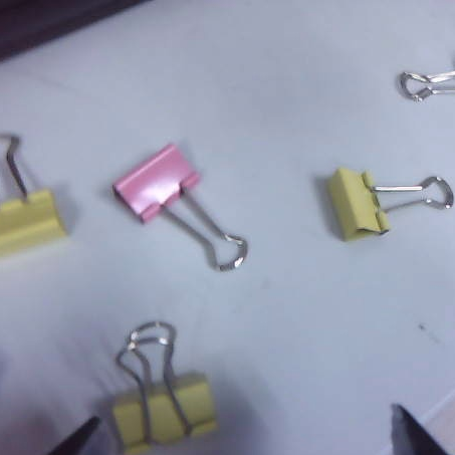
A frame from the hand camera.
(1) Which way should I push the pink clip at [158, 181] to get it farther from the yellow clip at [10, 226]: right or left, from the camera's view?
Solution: right
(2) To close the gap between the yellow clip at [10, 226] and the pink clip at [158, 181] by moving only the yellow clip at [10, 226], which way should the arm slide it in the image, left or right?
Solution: right
